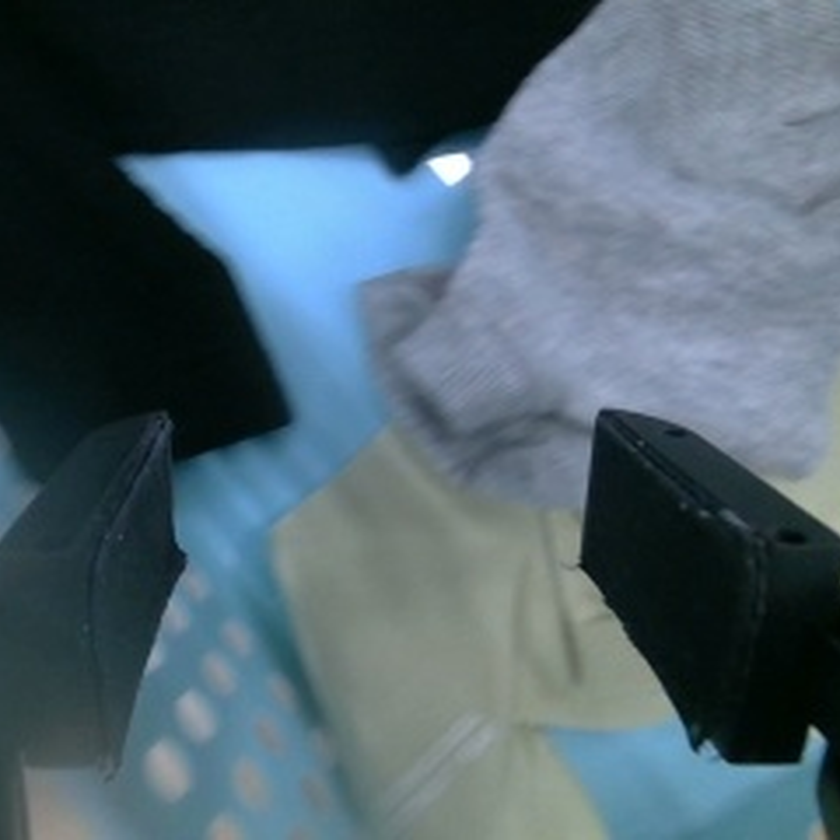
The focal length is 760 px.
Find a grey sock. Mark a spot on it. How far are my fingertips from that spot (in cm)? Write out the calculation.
Where the fingertips would meet: at (374, 463), depth ~ 11.2 cm
Grey sock: at (708, 166), depth ~ 13.9 cm
Ahead = object depth - fingertip depth = 13.9 - 11.2 = 2.7 cm
Right of the fingertips ~ 6.4 cm
Down from the fingertips ~ -5.3 cm
Total distance = sqrt(ahead**2 + right**2 + down**2) = sqrt(2.7**2 + 6.4**2 + (-5.3)**2) = 8.7 cm
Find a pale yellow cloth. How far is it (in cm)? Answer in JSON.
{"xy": [467, 652], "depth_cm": 16.5}
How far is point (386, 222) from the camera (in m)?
0.167
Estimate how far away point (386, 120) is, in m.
0.160
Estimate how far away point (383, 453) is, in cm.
17.1
